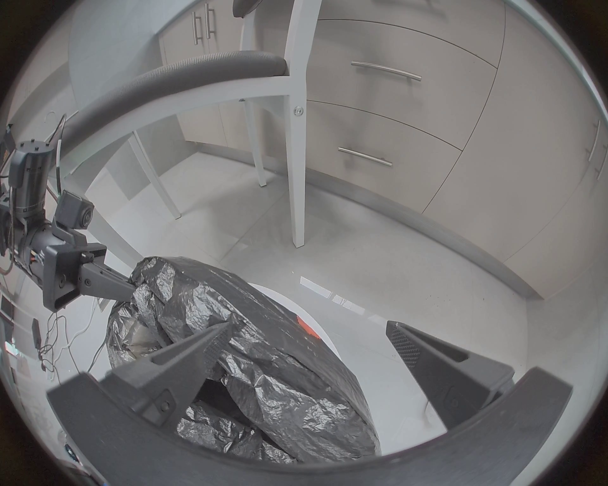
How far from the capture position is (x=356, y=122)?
13.98 inches

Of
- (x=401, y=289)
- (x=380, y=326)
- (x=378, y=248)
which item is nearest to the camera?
(x=380, y=326)

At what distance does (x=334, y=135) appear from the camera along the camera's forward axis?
1.357 ft

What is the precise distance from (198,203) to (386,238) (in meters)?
0.73

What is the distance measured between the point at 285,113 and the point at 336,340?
45.5 cm

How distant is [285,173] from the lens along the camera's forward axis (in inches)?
27.42

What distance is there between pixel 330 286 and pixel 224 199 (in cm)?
51.6

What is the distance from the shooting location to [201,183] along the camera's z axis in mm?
672

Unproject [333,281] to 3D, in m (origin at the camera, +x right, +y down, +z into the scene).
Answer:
(0.078, 0.102, 0.430)

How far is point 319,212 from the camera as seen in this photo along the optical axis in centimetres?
57.6

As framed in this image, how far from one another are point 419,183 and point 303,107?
0.37 meters

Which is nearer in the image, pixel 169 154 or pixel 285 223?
pixel 285 223

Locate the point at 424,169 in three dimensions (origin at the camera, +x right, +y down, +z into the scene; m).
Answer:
(0.313, -0.192, 0.345)

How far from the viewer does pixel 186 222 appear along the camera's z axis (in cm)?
53.3

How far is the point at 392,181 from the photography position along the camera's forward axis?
1.381 ft

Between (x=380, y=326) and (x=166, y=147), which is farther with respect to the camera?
(x=166, y=147)

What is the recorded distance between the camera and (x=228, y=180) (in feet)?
2.24

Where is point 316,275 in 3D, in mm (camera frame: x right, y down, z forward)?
(32, 88, 437)

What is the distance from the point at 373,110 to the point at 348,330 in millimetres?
535

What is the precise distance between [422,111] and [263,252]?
0.55 metres

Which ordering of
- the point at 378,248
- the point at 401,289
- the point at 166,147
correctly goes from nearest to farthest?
1. the point at 401,289
2. the point at 378,248
3. the point at 166,147

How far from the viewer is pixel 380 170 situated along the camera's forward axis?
0.42 meters

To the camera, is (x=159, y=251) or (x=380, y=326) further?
(x=159, y=251)
